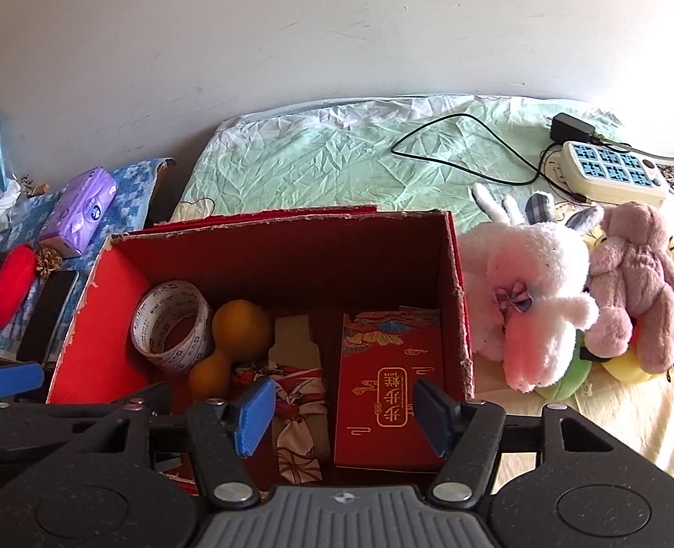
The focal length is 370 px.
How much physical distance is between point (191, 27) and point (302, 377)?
0.597m

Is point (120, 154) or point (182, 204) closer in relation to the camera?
point (182, 204)

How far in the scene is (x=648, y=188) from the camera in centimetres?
37.6

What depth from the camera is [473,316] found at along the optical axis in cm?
30.0

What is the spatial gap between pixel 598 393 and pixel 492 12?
0.576 metres

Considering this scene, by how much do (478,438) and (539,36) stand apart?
0.686 m

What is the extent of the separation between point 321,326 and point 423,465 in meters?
0.163

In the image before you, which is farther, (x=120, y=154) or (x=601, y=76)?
(x=120, y=154)

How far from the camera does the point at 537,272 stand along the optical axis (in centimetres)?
23.0

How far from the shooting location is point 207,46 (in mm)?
540

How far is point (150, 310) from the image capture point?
35.3cm

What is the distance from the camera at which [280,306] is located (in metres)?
0.373

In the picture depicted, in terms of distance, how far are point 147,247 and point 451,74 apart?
557 millimetres

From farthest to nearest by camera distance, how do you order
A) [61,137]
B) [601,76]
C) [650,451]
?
[61,137] > [601,76] > [650,451]

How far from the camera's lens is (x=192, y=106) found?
641 millimetres

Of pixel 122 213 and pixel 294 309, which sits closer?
pixel 294 309

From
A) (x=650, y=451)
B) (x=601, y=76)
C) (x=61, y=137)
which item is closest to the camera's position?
(x=650, y=451)

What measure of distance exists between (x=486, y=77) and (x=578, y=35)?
0.207 metres

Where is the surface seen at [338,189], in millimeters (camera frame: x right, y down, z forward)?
(2, -111, 485)

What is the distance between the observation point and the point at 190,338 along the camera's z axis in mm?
307

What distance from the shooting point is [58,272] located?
1.631 feet

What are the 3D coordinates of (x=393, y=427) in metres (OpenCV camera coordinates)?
(0.041, 0.111, 0.255)

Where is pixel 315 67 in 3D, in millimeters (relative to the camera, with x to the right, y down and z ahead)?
(-39, -358, 579)
